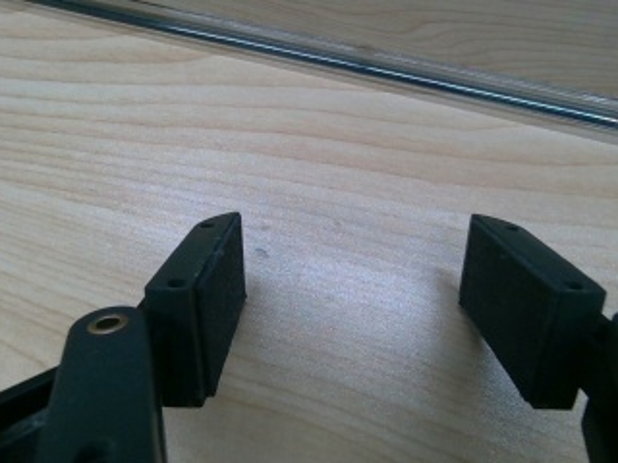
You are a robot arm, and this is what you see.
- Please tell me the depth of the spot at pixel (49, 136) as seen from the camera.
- 134 mm
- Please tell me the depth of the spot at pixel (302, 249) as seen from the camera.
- 113 mm
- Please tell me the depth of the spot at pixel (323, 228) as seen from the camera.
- 116 mm
